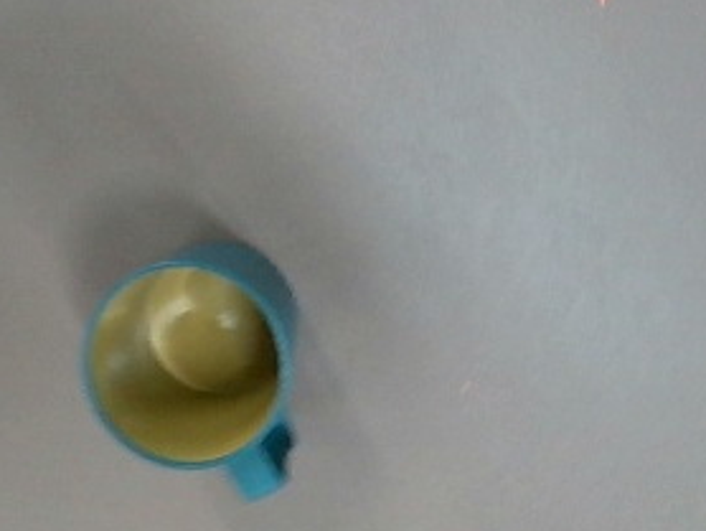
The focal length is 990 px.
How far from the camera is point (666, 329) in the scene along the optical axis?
465 millimetres

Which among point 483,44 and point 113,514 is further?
point 113,514

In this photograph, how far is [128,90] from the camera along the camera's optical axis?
1.501 ft

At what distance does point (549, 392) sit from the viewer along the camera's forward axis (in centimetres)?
47.0

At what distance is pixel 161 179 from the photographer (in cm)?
46.2

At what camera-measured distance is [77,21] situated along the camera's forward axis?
45.4cm

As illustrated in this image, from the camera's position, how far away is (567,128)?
0.455 m

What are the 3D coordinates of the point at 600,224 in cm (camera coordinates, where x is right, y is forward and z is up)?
(11.3, 46.0, 1.9)

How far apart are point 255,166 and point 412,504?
178mm

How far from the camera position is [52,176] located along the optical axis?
46.3 cm

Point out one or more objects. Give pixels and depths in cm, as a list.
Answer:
- cup [186, 364]: 46.9 cm

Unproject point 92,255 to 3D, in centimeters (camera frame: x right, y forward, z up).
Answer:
(-12.6, 46.8, 0.5)

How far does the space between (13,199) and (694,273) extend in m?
0.322

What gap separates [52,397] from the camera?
477 millimetres

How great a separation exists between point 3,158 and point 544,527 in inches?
12.32

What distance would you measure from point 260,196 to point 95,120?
0.087m
